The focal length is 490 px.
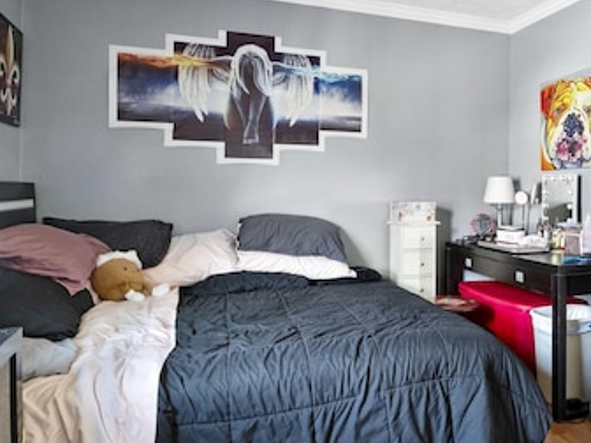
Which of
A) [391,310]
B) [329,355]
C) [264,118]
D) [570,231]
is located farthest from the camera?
[264,118]

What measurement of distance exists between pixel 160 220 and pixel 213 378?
5.67ft

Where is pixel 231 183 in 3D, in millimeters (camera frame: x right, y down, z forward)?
(-390, -249, 3265)

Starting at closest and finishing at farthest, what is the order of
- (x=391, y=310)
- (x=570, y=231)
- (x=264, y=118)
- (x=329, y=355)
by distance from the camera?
(x=329, y=355) → (x=391, y=310) → (x=570, y=231) → (x=264, y=118)

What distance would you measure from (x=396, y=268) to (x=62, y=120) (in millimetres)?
2248

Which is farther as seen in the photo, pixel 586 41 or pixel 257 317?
pixel 586 41

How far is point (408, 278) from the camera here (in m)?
3.26

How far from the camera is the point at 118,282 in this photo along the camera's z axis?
2.51 metres

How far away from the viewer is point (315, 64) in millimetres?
3297

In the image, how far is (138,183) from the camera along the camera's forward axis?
3.18 meters

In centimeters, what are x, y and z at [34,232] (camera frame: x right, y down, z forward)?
(-112, 4, 239)

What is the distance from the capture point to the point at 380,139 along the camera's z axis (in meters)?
3.44

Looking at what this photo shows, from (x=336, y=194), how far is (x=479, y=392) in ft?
6.23

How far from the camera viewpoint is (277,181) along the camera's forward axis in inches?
130

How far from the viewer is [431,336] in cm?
181

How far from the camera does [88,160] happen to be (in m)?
3.12

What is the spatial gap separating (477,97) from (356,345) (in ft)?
8.46

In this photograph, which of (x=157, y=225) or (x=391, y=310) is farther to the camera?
(x=157, y=225)

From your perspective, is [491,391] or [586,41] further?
[586,41]

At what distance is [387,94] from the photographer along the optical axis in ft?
11.2

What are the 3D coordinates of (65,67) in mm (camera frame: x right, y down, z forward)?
(-1300, -902, 3074)

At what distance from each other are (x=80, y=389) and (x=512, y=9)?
11.2 ft

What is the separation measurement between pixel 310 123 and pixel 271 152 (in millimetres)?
326
